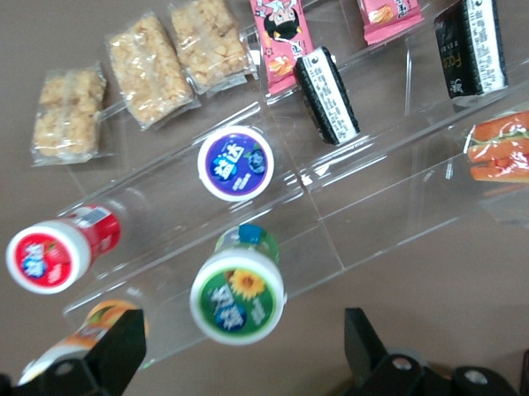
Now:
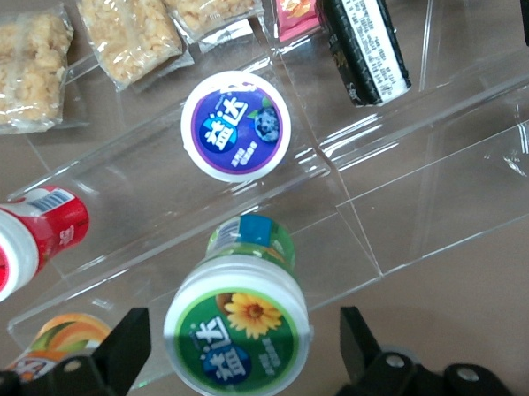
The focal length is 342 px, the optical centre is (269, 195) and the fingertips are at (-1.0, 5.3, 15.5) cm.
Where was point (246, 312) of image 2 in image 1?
[242, 282]
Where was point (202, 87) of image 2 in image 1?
[212, 137]
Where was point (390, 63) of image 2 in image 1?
[344, 116]
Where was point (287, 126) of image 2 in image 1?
[270, 162]
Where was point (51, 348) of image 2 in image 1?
[102, 322]
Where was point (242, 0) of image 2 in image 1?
[240, 62]
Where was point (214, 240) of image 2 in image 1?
[220, 242]
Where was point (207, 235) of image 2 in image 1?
[214, 240]
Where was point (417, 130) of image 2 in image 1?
[374, 158]
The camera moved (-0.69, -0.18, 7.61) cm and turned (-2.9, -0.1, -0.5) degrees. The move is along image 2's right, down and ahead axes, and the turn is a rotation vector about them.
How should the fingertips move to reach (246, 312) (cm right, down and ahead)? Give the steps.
Same point in image 1: (242, 282)
Lens distortion: small
With the camera's turn undone = (242, 282) rotated by (2.9, 0.1, 0.5) degrees = (242, 264)
Disparity in y = 264 − 312 = -48 px
Pixels from centre = 264 − 195 = 69 px
Depth = (focal length × move down − pixels from centre × move ahead) / disparity = (342 × (-0.18) − 69 × 7.61) / (-48) = (-61.56 − 525.09) / (-48) = -586.65 / (-48) = 12.2 cm
Right of the camera = (x − centre x) × depth / focal length = (246 − 269) × 12.2 / 342 = -0.8 cm
Down from the camera = (y − centre y) × depth / focal length = (312 − 195) × 12.2 / 342 = 4.2 cm
Offset = (right, down, depth) − fingertips = (-0.8, 4.2, 12.2) − (-1.0, 5.3, 15.5) = (0.2, -1.1, -3.3) cm
If I closed now, would that point be between the fingertips? maybe
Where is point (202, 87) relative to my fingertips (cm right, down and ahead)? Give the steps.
Same point in image 1: (212, 137)
Lens distortion: small
With the camera's turn undone = (212, 137) rotated by (2.9, 0.1, 0.5) degrees = (213, 119)
Disparity in y = 119 − 87 = 32 px
Pixels from centre = 119 − 195 = -76 px
Depth = (focal length × move down − pixels from centre × move ahead) / disparity = (342 × (-0.18) − (-76) × 7.61) / 32 = (-61.56 − (-578.36)) / 32 = 516.8 / 32 = 16.1 cm
Right of the camera = (x − centre x) × depth / focal length = (202 − 269) × 16.1 / 342 = -3.2 cm
Down from the camera = (y − centre y) × depth / focal length = (87 − 195) × 16.1 / 342 = -5.1 cm
Offset = (right, down, depth) − fingertips = (-3.2, -5.1, 16.1) − (-1.0, 5.3, 15.5) = (-2.2, -10.4, 0.6) cm
If I closed now, would that point be between the fingertips? no
